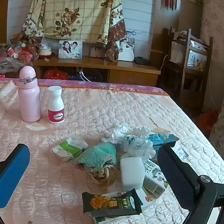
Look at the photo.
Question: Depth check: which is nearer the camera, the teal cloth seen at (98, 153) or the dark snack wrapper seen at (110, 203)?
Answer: the dark snack wrapper

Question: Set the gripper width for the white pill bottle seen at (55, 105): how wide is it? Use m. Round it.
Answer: approx. 0.05m

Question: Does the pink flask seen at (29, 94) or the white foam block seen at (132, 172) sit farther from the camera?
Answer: the pink flask

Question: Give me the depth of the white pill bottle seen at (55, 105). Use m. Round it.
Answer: approx. 0.43m

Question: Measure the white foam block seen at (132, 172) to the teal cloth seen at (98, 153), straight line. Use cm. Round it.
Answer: approx. 7cm

